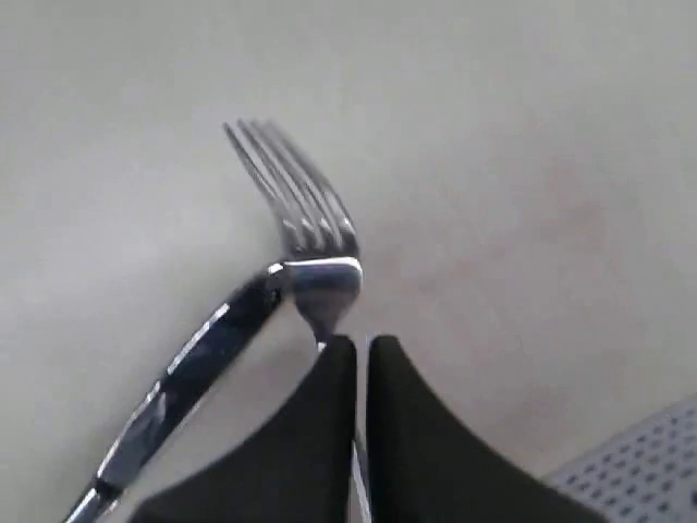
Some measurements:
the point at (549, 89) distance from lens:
23 cm
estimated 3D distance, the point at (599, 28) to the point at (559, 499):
24 cm
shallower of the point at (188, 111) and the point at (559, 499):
The point at (559, 499)
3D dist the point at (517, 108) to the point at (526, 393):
12 cm
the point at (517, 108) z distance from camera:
23 cm
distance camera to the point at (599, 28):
24 cm
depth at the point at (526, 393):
22 cm
